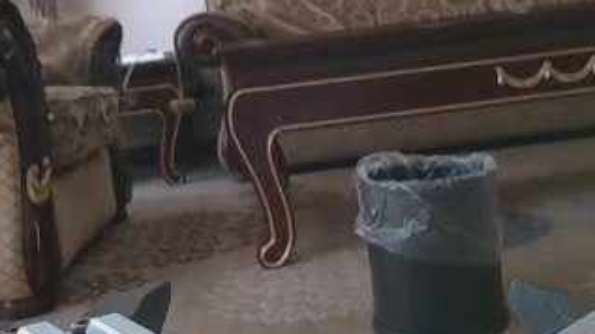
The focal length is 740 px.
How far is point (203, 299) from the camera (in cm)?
151.9
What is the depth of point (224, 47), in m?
1.54
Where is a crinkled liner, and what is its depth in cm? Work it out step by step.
Pixel: (430, 209)
Endpoints: (359, 207), (498, 210)
Apparent size = sqrt((498 - 359)^2 + (210 - 207)^2) = 139 px
Physical size: about 21.7 cm
Depth = focal length * physical size / apparent size = 740 * 21.7 / 139 = 115.5 cm
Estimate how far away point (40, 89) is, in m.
1.58
